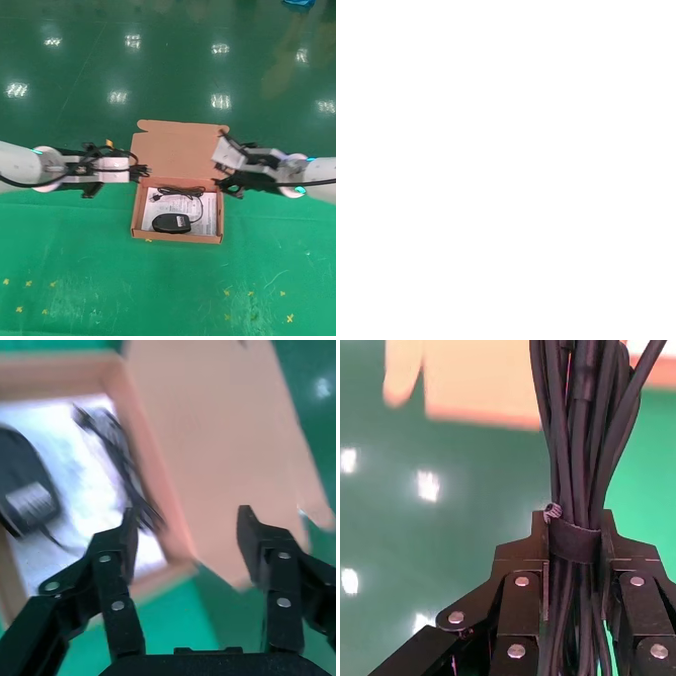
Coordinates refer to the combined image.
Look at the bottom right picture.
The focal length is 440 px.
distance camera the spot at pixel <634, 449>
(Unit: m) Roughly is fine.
0.34
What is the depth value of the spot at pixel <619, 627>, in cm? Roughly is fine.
11
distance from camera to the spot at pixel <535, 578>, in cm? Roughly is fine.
12
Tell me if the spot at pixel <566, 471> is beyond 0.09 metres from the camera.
yes
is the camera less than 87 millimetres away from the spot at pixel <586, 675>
no
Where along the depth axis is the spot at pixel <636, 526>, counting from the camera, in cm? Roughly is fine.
35
